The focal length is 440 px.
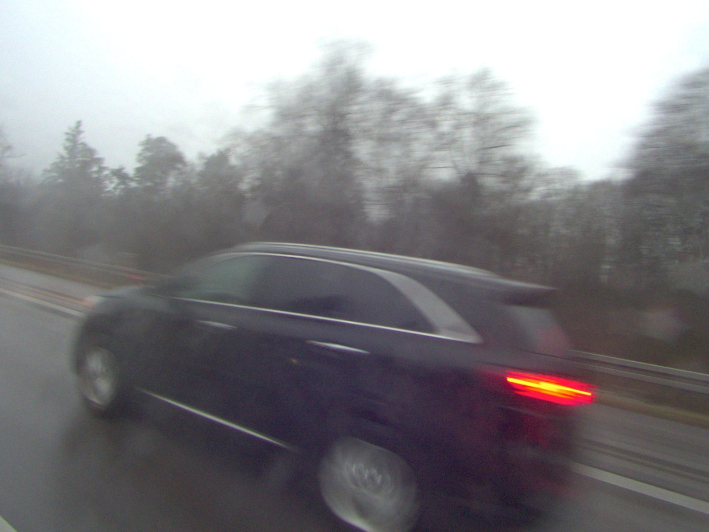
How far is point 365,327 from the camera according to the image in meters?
2.64

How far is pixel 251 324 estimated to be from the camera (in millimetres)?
2816

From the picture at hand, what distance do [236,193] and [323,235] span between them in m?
6.51

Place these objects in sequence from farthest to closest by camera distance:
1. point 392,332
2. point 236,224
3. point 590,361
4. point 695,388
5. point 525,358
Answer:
point 236,224 → point 695,388 → point 392,332 → point 525,358 → point 590,361

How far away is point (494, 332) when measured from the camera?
2147mm

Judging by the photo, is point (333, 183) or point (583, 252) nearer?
point (583, 252)

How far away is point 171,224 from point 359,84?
21840 mm

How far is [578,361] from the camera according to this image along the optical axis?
2.08 metres

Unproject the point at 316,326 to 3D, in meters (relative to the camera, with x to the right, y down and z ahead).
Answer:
(-0.29, 0.45, 3.38)

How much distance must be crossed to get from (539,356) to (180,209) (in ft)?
68.7

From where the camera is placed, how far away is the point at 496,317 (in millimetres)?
2374

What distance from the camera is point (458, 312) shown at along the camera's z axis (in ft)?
10.7

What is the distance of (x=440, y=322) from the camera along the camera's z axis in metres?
3.51

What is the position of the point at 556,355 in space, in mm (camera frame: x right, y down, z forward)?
(1050, 448, 2249)

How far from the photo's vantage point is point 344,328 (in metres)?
2.97

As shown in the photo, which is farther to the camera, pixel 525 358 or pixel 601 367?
pixel 525 358

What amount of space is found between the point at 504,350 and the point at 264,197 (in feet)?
72.5

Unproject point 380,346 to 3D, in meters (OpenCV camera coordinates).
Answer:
(0.16, 0.47, 2.67)

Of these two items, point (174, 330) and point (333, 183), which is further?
point (333, 183)

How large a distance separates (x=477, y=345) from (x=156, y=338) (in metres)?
2.59

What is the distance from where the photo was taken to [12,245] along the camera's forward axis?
99.4ft

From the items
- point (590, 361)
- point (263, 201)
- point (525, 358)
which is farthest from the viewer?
point (263, 201)

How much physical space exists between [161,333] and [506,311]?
2.73 m
